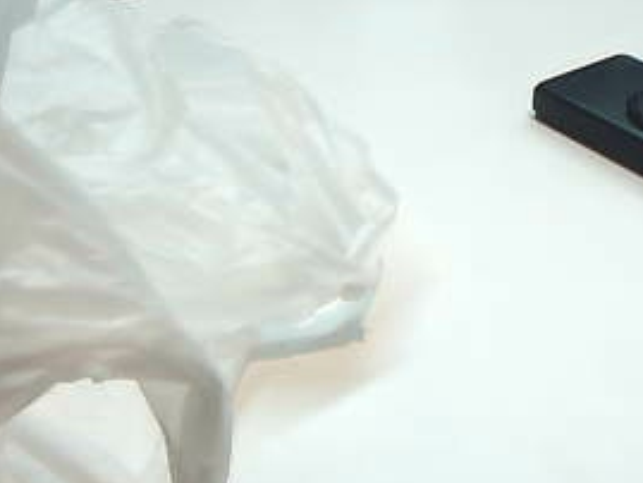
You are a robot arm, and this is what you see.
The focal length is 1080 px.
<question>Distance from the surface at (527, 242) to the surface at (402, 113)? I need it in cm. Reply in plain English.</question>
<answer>It's about 11.7 cm.</answer>
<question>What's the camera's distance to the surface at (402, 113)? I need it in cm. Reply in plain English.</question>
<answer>Looks like 51.3 cm.</answer>
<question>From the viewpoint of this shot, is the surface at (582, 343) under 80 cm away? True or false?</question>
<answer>True</answer>
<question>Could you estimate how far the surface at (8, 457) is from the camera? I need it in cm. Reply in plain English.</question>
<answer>Looks like 29.6 cm.</answer>
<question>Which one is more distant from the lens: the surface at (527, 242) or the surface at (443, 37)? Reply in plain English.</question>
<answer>Probably the surface at (443, 37).</answer>
